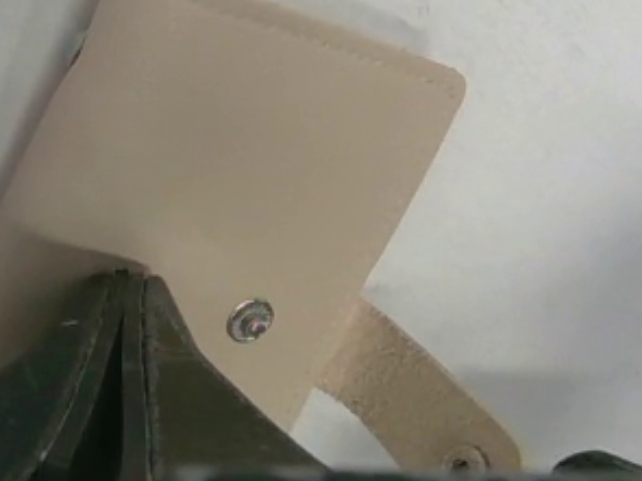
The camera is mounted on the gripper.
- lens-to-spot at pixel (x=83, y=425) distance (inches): 3.4
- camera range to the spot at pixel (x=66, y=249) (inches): 5.5
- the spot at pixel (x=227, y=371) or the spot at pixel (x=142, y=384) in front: spot at pixel (x=142, y=384)
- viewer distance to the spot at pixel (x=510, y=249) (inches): 9.1
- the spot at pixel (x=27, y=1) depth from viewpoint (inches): 4.7
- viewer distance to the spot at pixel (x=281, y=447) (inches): 3.3
